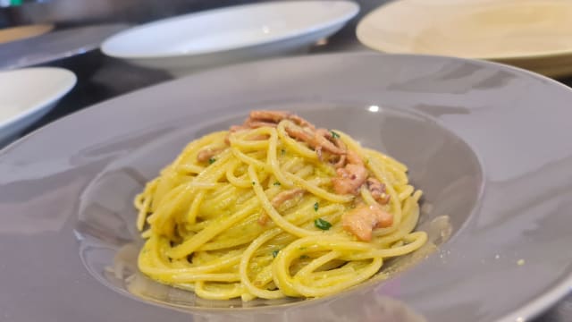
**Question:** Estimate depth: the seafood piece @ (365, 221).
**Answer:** 308 mm

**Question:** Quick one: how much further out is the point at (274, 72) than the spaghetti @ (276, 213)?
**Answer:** 89 mm

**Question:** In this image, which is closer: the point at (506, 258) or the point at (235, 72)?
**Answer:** the point at (506, 258)

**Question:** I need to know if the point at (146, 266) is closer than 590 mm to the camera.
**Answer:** yes

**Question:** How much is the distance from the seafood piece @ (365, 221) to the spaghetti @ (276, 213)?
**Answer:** 32 mm

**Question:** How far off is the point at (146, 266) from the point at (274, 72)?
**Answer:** 128 mm

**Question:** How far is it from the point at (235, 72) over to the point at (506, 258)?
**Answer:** 193 mm

